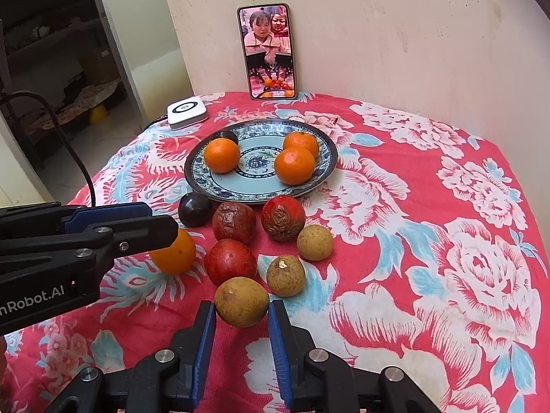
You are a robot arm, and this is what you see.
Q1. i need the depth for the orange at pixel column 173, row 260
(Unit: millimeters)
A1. 158 mm

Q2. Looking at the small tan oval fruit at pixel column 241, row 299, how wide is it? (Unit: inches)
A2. 1.0 in

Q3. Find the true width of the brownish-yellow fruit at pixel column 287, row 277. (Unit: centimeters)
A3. 2.3 cm

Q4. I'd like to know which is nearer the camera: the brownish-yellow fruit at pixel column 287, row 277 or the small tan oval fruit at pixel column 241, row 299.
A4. the small tan oval fruit

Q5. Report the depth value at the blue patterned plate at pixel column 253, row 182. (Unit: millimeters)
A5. 223 mm

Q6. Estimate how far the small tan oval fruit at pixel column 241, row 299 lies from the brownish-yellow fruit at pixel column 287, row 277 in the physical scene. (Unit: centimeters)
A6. 3.7 cm

